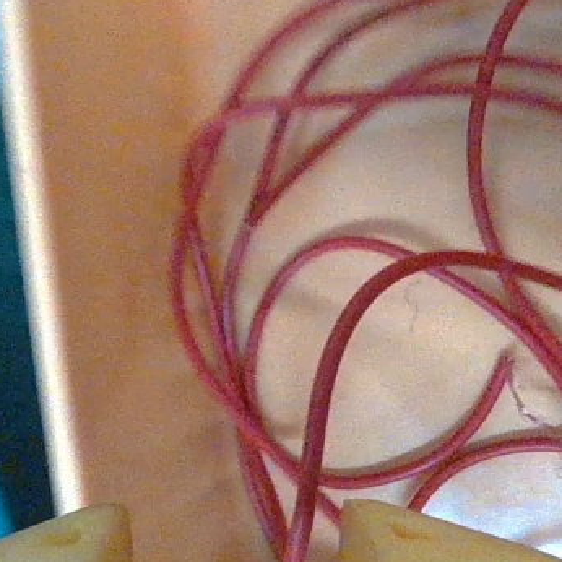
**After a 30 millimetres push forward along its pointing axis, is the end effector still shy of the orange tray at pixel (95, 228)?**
Yes.

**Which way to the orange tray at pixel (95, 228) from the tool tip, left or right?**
left

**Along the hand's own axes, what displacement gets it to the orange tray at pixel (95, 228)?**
28 millimetres to the left; 28 millimetres up; 54 millimetres forward.

